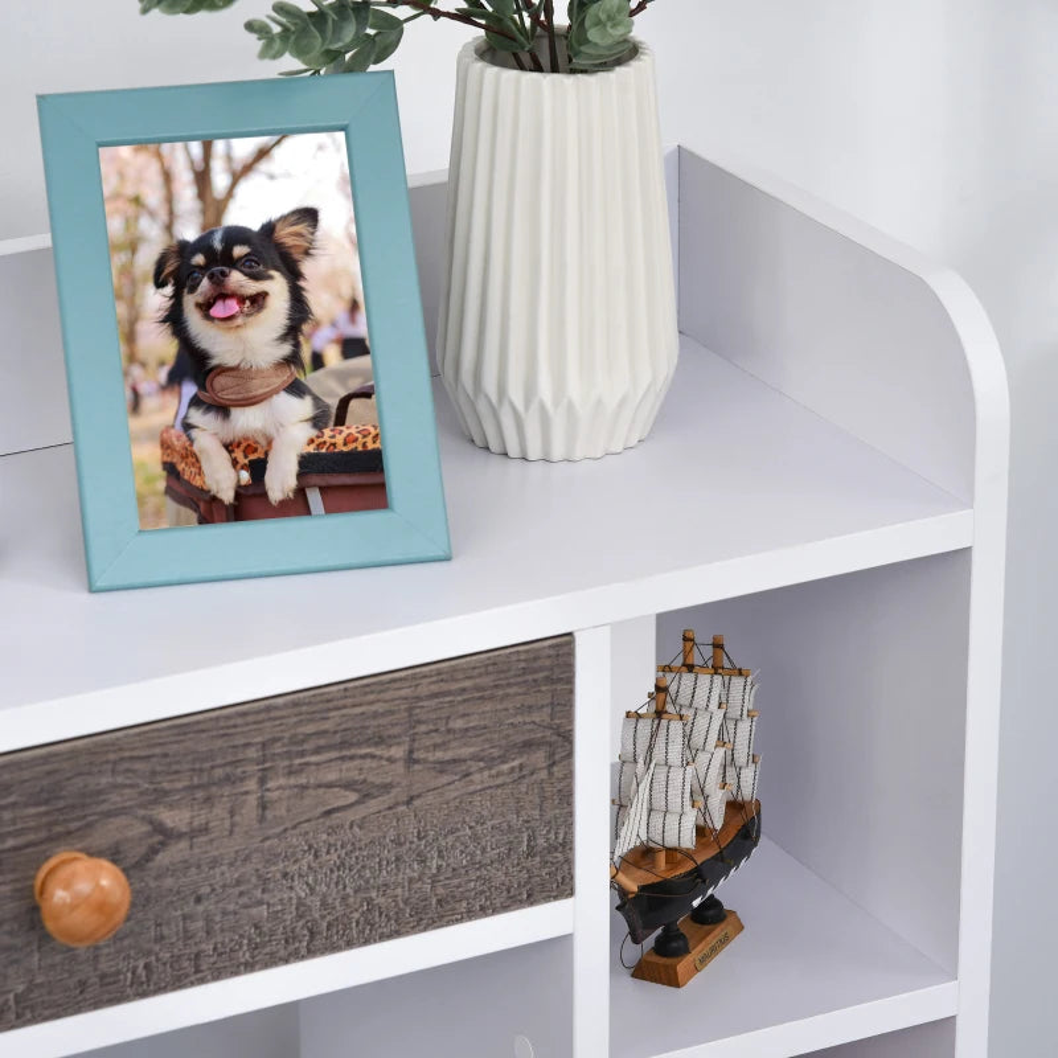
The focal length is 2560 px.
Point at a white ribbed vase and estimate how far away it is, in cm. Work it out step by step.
Pixel: (557, 258)
Opposite edges: (557, 76), (557, 456)
Span in the image = 456 - 76 = 380 px
Real span ≈ 14.8 cm
Depth = focal length × real span / span in the image = 2560 × 14.8 / 380 = 99.7 cm
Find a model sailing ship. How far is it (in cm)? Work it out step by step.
Pixel: (687, 810)
Opposite edges: (665, 981), (713, 638)
Span in the image = √((713 - 665)² + (981 - 638)²) = 346 px
Real span ≈ 14.4 cm
Depth = focal length × real span / span in the image = 2560 × 14.4 / 346 = 106.5 cm
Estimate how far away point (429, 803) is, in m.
0.93
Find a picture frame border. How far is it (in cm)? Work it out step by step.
Pixel: (105, 361)
Opposite edges: (204, 87), (279, 571)
Span in the image = √((279 - 204)² + (571 - 87)²) = 490 px
Real span ≈ 17.9 cm
Depth = focal length × real span / span in the image = 2560 × 17.9 / 490 = 93.5 cm
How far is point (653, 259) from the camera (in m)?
1.01
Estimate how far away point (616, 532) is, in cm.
97.0
